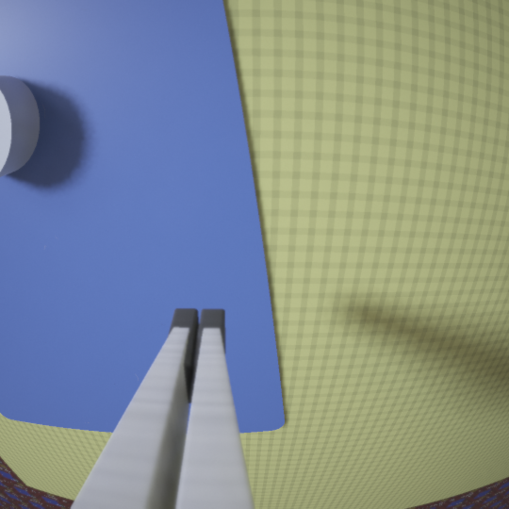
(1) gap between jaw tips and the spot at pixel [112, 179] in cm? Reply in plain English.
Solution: Looks like 7.8 cm.
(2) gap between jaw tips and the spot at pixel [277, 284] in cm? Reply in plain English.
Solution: Looks like 6.4 cm.
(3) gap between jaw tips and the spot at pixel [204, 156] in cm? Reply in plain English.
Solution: Looks like 7.0 cm.
